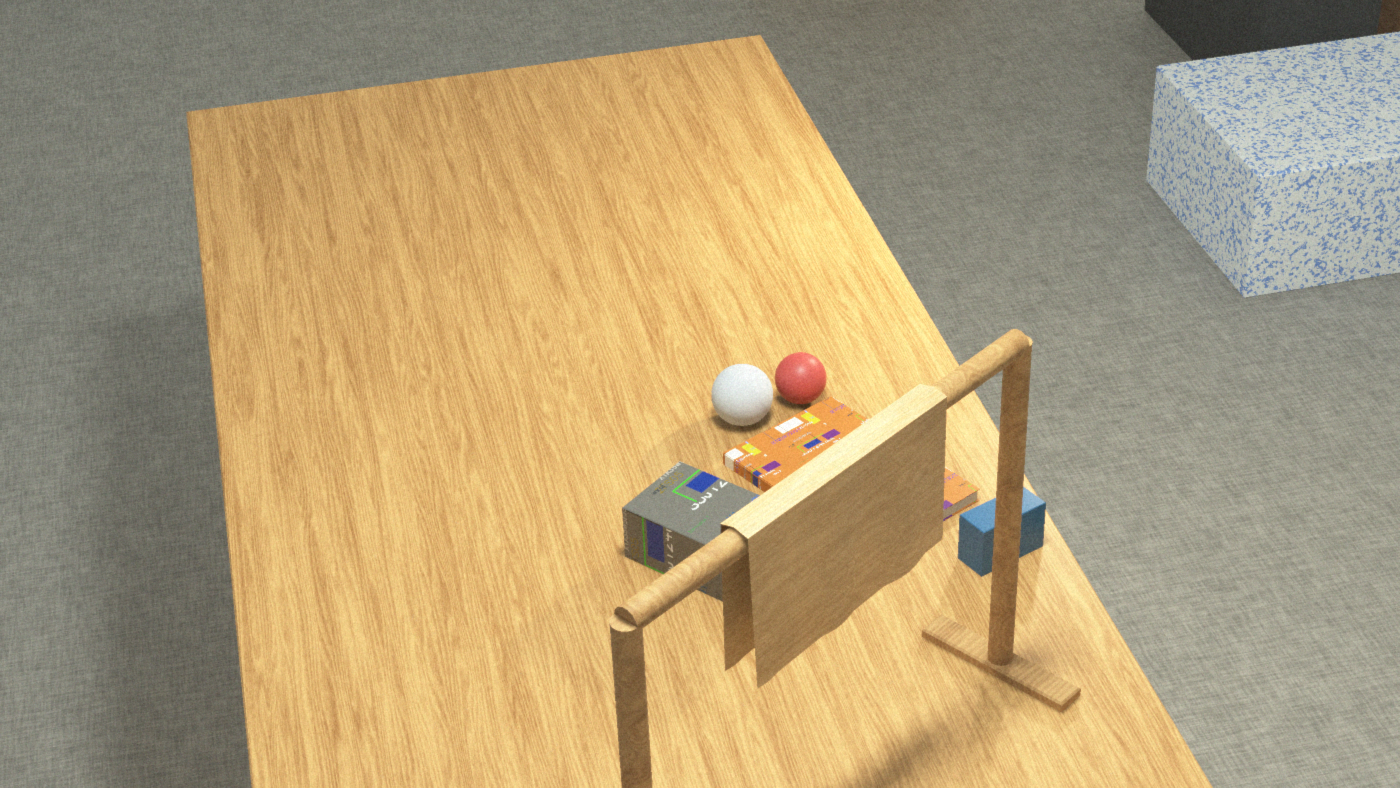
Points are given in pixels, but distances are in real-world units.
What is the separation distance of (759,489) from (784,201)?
599 mm

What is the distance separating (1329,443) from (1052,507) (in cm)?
48.5

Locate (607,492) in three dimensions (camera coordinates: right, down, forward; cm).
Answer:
(-9.6, 10.2, 231.1)

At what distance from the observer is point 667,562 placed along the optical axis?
218.3 centimetres

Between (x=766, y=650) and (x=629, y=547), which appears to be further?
(x=629, y=547)

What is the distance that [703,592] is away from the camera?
2171mm

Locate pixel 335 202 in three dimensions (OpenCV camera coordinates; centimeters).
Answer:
(-46.5, -24.4, 283.4)

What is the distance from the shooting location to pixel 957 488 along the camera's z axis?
2272mm

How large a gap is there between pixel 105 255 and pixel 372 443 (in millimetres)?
1960

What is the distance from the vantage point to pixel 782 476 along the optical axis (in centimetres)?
229.8

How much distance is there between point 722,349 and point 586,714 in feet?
2.009

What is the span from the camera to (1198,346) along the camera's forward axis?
380.1 cm

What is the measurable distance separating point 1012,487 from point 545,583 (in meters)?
0.507

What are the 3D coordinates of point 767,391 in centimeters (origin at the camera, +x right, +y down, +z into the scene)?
(7.2, -0.3, 237.1)

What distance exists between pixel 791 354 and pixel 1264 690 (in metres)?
1.065

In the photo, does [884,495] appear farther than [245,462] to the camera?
No

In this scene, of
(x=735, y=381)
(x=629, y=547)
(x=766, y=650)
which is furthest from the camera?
(x=735, y=381)

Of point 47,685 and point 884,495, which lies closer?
point 884,495

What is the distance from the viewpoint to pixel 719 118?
2.987 meters

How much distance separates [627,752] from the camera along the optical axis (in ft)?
5.392

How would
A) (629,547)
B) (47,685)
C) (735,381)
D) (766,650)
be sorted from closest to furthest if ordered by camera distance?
(766,650), (629,547), (735,381), (47,685)

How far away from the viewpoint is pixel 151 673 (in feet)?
10.493

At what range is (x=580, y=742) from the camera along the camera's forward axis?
200.6 cm
